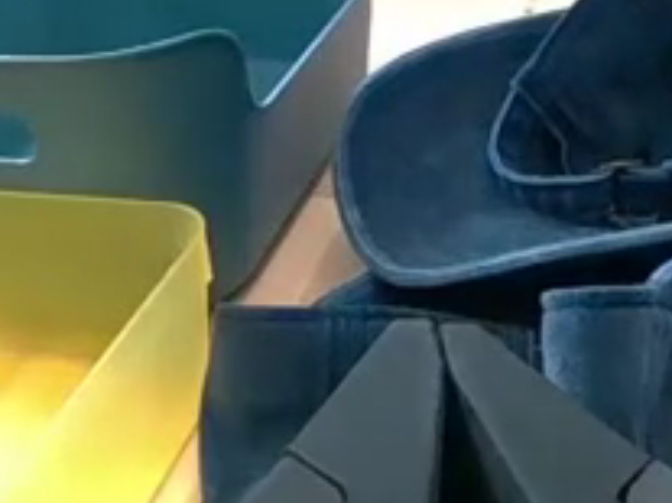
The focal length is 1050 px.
Report the depth value at pixel (491,128). (Unit: centimetres)
43.2 cm
Is pixel (206,472) in excess of 10 cm from the lens? Write 1 for yes and 0 for no.
1
Tell me which of pixel (514,43) and pixel (238,391) is more distant from the lens.
pixel (514,43)
From this vantage point, how far off is pixel (134,222)? (Unit: centimetres)
36.3 cm
How far is pixel (618,264) from where the picture was taken? (Unit: centimetres)
33.5 cm
Check: pixel (167,206) nearer than 70 cm to camera? Write 1 for yes and 0 for no.
1
What's the length of the vector from pixel (134,222) to pixel (491,128)? (Unit: centimetres)
15.5 cm
